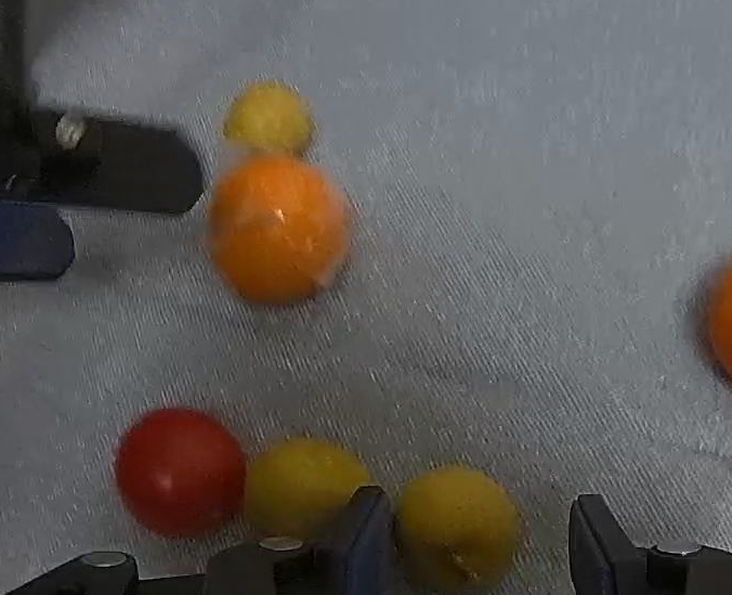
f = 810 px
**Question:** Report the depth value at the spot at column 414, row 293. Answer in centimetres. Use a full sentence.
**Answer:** The z-distance from the camera to the spot at column 414, row 293 is 22.0cm.

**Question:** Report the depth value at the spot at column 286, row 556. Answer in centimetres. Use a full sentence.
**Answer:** The z-distance from the camera to the spot at column 286, row 556 is 9.8cm.

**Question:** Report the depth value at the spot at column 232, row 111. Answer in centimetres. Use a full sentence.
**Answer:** The z-distance from the camera to the spot at column 232, row 111 is 24.5cm.

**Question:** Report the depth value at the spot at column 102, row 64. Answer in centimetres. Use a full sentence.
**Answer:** The z-distance from the camera to the spot at column 102, row 64 is 29.2cm.

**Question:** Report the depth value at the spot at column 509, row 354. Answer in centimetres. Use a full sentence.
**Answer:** The z-distance from the camera to the spot at column 509, row 354 is 20.4cm.

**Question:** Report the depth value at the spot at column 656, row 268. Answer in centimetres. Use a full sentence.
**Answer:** The z-distance from the camera to the spot at column 656, row 268 is 20.7cm.

